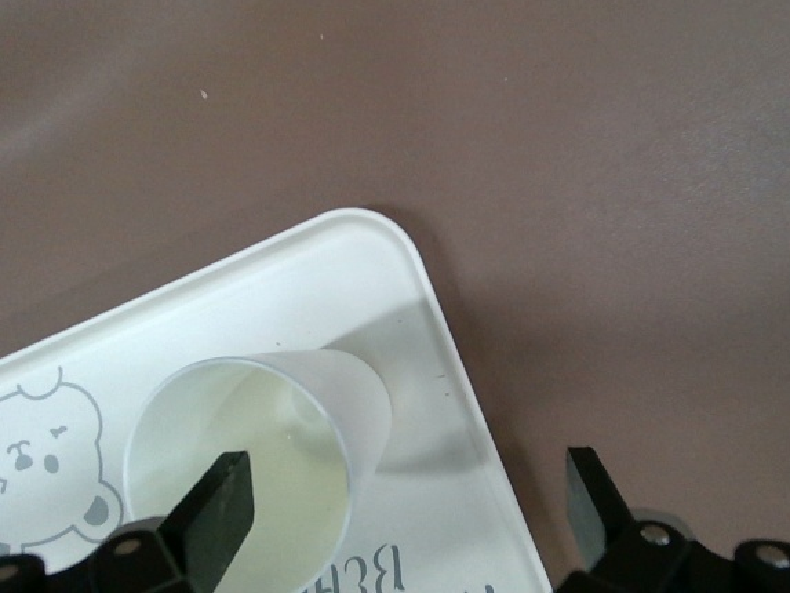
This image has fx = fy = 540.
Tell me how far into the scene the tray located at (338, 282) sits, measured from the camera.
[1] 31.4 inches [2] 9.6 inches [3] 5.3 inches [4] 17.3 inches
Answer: [2]
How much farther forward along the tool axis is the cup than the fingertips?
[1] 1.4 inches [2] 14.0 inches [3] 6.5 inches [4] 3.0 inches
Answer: [4]
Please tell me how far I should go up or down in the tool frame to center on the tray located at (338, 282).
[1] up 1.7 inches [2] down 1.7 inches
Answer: [1]
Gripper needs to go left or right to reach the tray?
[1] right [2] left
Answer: [2]
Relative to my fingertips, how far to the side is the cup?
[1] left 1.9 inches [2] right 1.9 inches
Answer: [1]
